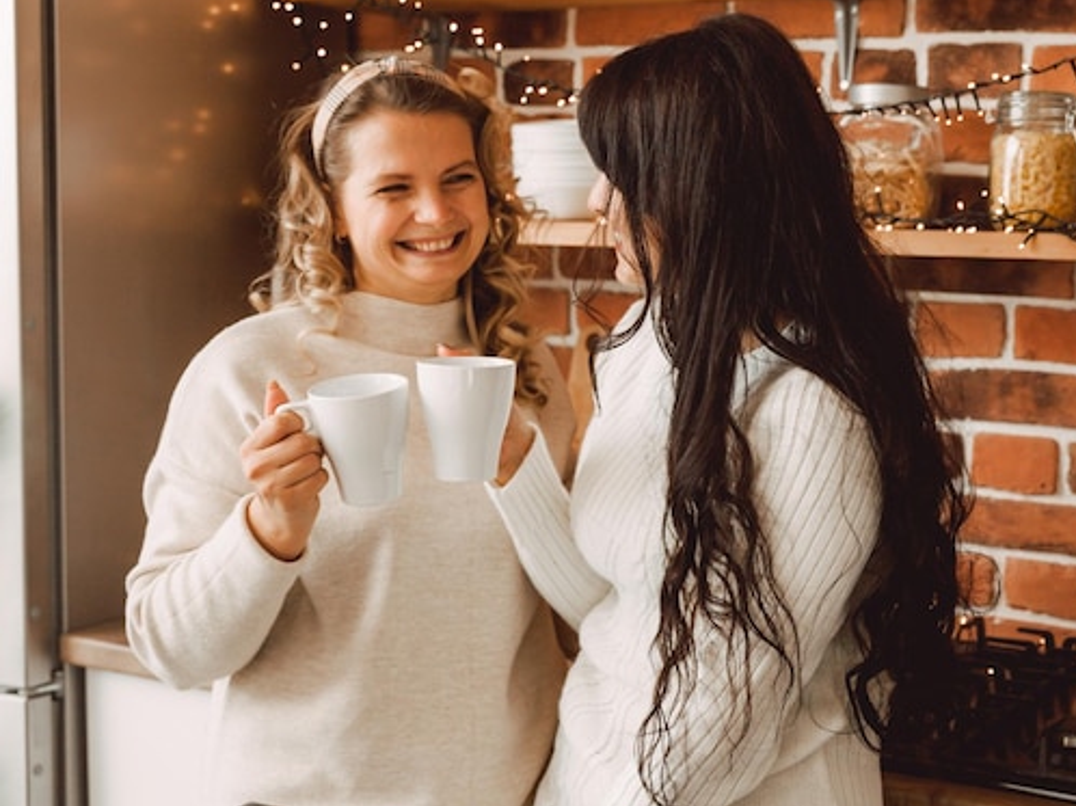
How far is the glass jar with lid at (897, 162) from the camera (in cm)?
209.2
